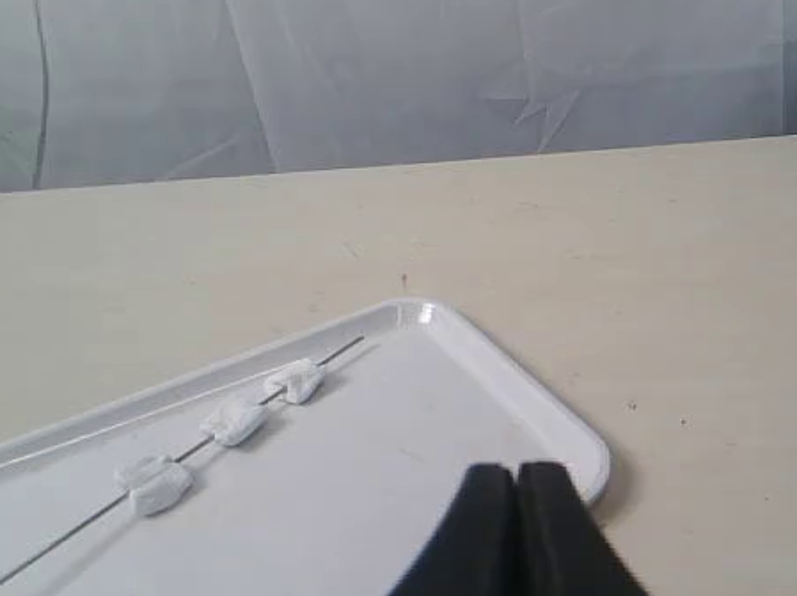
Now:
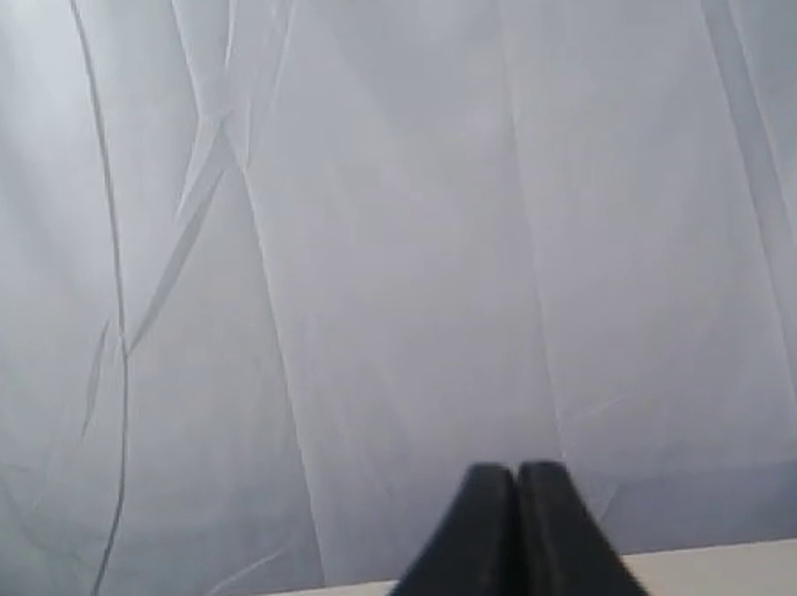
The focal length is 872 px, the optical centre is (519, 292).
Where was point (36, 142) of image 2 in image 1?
out of view
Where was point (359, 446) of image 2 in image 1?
[303, 33]
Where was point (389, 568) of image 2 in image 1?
[342, 160]
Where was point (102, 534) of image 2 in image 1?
[33, 120]
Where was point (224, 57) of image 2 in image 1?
out of view
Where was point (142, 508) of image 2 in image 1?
[72, 93]
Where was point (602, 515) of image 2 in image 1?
[563, 117]
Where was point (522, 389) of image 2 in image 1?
out of view
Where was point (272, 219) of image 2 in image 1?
out of view
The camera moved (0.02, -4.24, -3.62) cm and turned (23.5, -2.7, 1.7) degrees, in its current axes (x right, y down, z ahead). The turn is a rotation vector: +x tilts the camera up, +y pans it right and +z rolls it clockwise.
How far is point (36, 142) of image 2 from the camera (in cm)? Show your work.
Same point in image 1: out of view, so can't triangulate
Depth by eye ~ 80.3 cm
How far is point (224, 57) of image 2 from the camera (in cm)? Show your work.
Same point in image 1: out of view, so can't triangulate
Depth by eye ~ 77.2 cm
